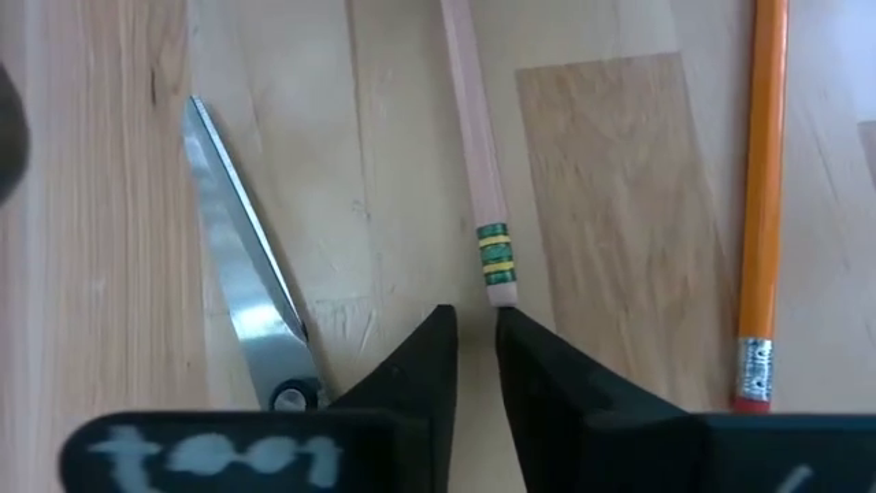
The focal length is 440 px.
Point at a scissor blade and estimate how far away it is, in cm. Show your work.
Position in the image: (268, 327)
Edge pixels: (215, 264), (269, 246)
Size in the image = √((269 - 215)² + (264 - 246)²) = 57 px
True size ≈ 1.3 cm
Distance from the camera = focal length × true size / size in the image = 440 × 1.3 / 57 = 10.0 cm
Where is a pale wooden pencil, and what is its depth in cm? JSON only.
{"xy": [485, 186], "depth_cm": 10.9}
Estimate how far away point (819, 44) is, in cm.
11.6
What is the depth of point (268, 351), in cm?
10.1
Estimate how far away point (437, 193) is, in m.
0.11
